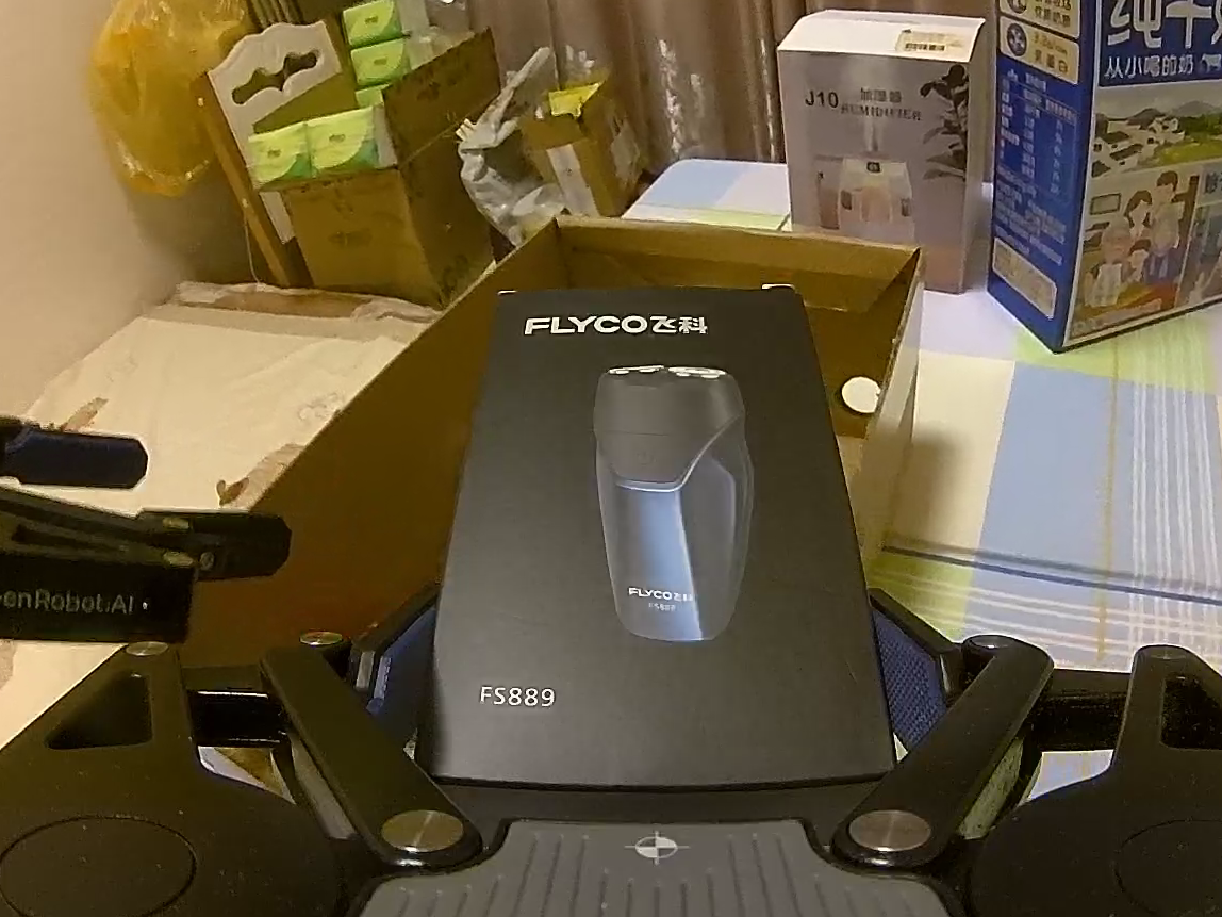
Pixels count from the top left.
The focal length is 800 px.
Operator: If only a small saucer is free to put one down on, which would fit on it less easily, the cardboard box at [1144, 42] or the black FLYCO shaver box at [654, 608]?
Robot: the cardboard box
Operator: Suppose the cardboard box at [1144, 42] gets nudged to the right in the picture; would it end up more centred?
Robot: no
